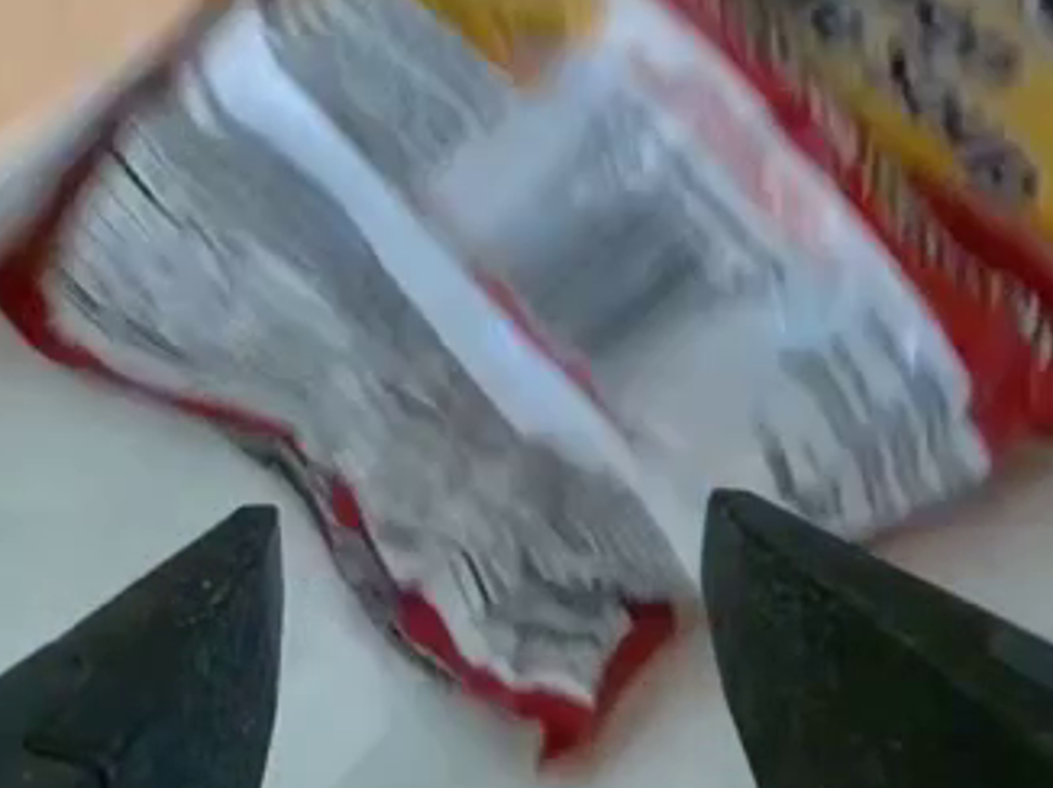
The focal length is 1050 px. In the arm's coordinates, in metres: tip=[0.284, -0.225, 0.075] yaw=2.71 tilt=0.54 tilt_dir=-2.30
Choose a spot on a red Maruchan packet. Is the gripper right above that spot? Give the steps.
Red Maruchan packet: pixel (547, 285)
Spot straight below the gripper: (369, 555)
Gap right in the image ≈ 0.014 m
Gap up in the image ≈ 0.035 m
Image right, in the arm's axes = (cos(yaw), sin(yaw)) = (cos(2.71), sin(2.71)) = (-0.908, 0.418)
Image up, in the arm's axes = (-sin(yaw), cos(yaw)) = (-0.418, -0.908)
Move = gap right × image right + gap up × image up = 0.014 × (-0.908, 0.418) + 0.035 × (-0.418, -0.908) = (-0.027, -0.026) m
New position = tip + move = (0.284, -0.225) + (-0.027, -0.026) = (0.257, -0.251) m
Distance to move = √((-0.027)² + (-0.026)²) = 0.037 m
Lined up (within 0.02 m)? 0.037 ≥ 0.02, so no
